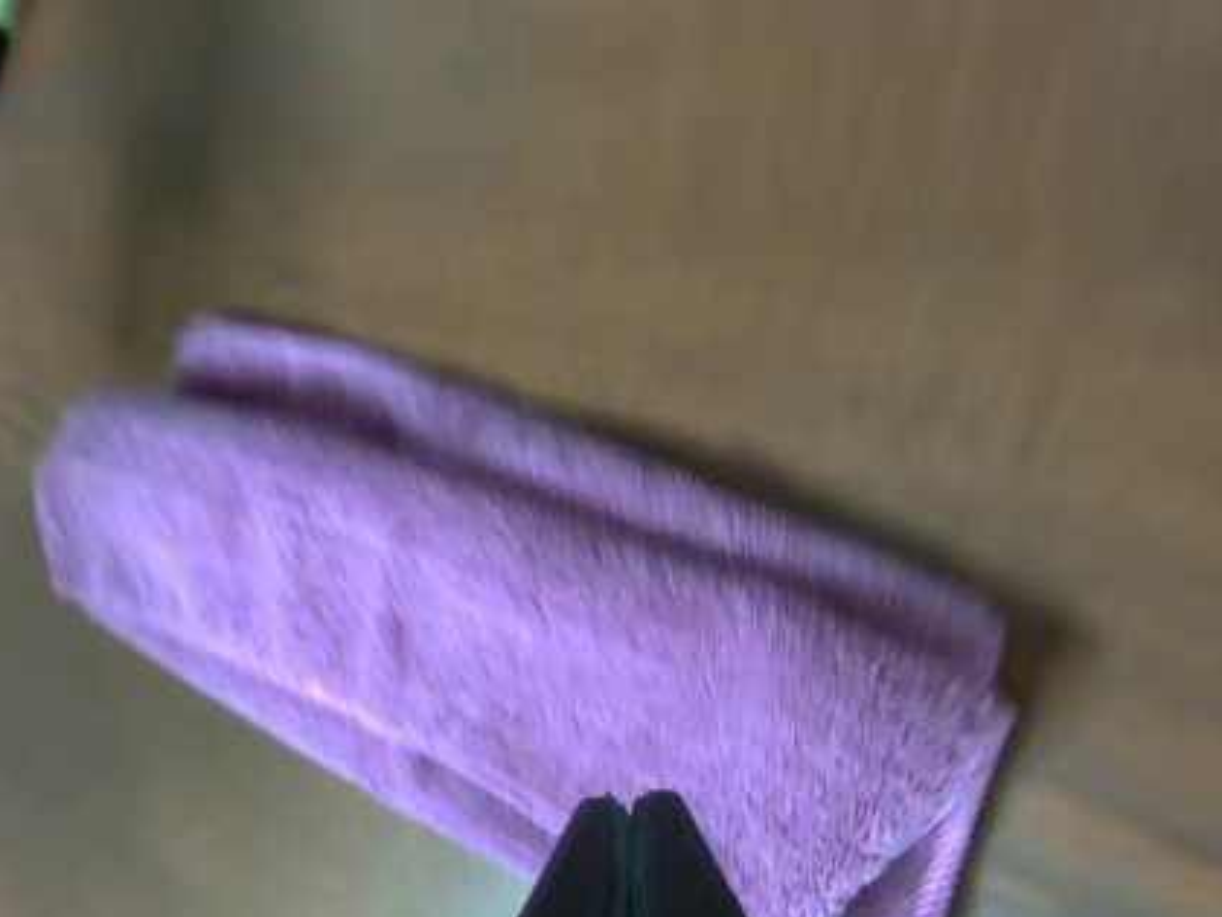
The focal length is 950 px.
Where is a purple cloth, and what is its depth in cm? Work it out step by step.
Location: (498, 612)
Endpoints: (434, 825), (630, 451)
Apparent size = sqrt((630 - 434)^2 + (825 - 451)^2) = 422 px
Real size ≈ 11.0 cm
Depth = focal length * real size / apparent size = 950 * 11.0 / 422 = 24.8 cm
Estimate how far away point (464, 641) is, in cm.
24.1
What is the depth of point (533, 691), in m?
0.233
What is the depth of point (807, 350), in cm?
22.1
